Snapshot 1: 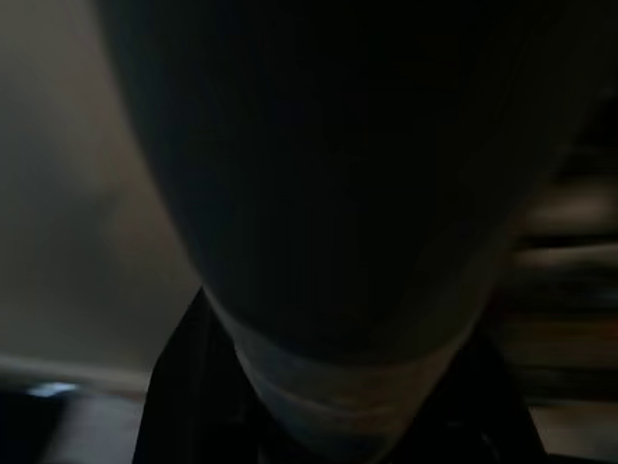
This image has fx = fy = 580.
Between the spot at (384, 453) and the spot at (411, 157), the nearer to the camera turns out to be the spot at (411, 157).
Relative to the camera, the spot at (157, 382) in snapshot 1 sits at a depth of 7.0 centimeters.
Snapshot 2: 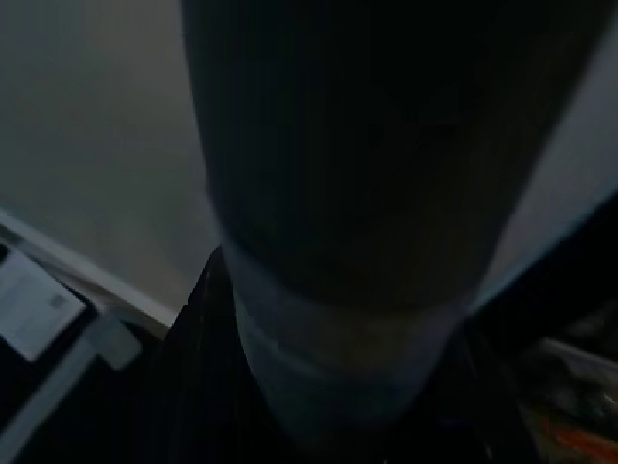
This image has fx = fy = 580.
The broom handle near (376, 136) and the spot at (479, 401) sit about 3.4 centimeters from each other.
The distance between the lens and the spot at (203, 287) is 7.6 centimeters.
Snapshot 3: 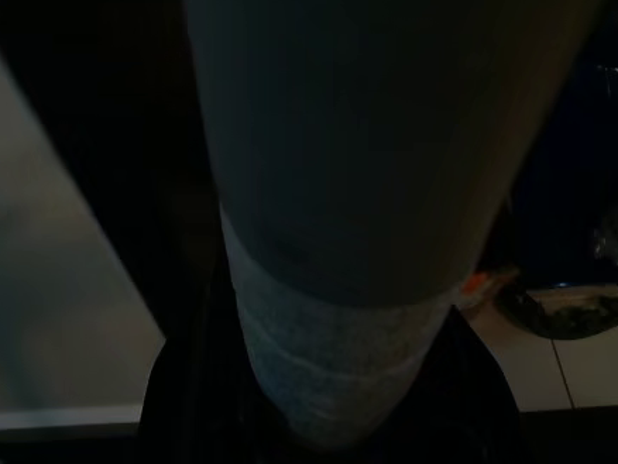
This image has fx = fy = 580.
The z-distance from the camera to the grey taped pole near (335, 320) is 5.6 centimeters.
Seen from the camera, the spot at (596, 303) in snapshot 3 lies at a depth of 72.5 centimeters.
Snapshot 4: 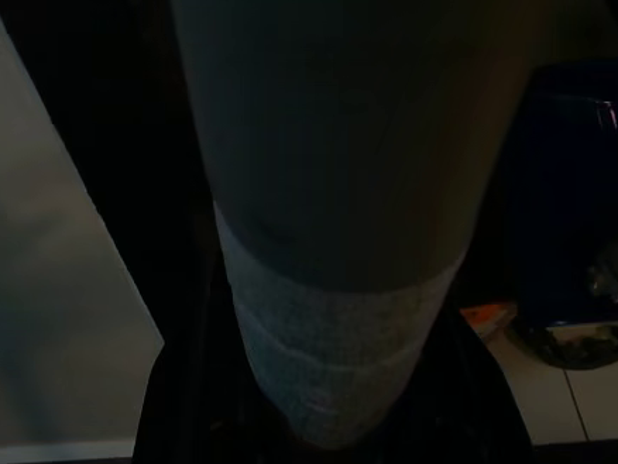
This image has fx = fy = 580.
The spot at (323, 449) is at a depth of 7.4 centimeters.
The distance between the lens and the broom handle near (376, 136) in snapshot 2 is 5.1 centimeters.
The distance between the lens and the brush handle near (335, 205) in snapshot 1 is 5.2 centimeters.
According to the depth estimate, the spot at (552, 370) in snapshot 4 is 70.4 centimeters from the camera.
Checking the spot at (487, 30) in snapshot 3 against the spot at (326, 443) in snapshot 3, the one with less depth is the spot at (487, 30) in snapshot 3.
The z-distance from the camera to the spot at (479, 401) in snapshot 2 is 6.6 centimeters.
